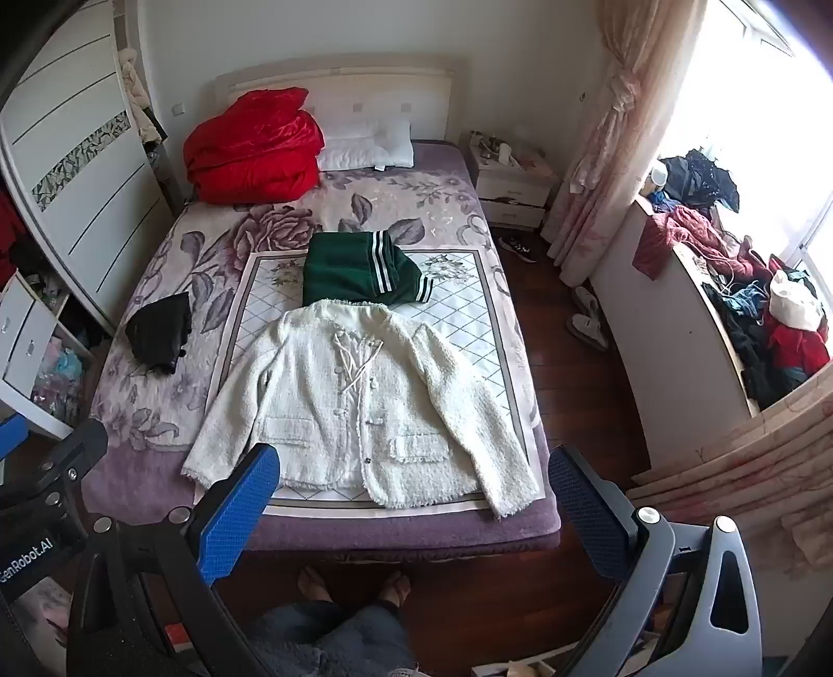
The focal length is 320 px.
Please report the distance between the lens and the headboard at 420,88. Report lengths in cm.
134.6 cm.

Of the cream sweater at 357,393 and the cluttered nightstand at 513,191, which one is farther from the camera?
The cluttered nightstand.

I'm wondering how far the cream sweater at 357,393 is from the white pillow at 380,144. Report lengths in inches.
52.7 in.

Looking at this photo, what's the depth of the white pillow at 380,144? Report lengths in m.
1.403 m.

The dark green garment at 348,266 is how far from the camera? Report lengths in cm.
93.8 cm.

